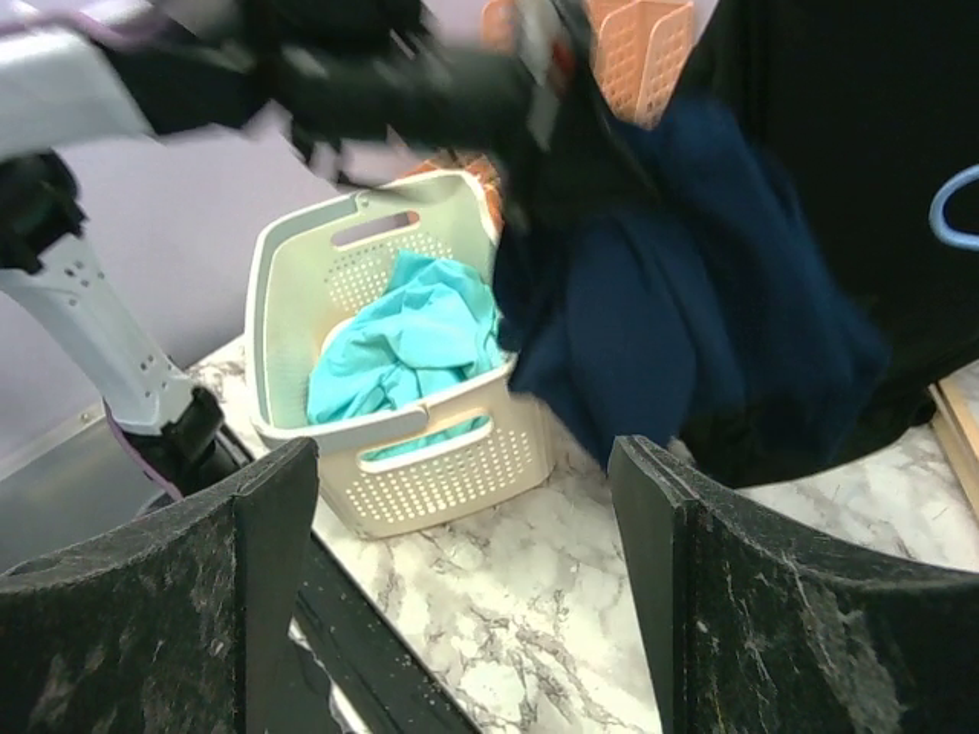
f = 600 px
From the tips of the fingers, how far forward along the approach axis is the navy cloth at (681, 309)? Report lengths in cm. Number only.
Answer: 16.2
Which way is the navy cloth at (681, 309) from the fingertips, left or right, and how far? Report lengths in cm.
Answer: right 11.7
